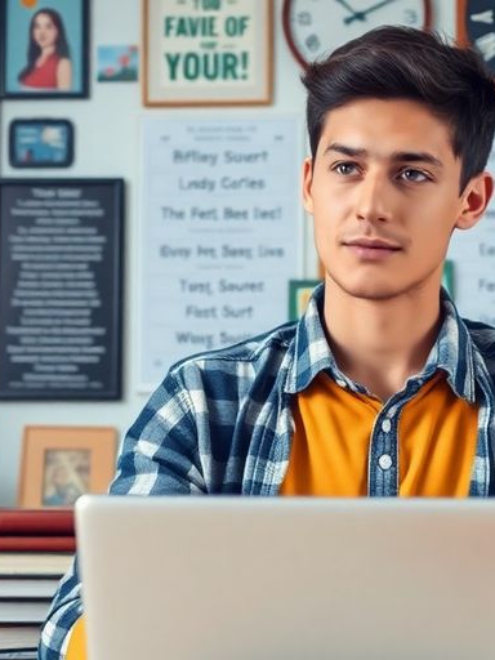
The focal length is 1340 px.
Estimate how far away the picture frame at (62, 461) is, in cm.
268.0
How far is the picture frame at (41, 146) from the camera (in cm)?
275.4
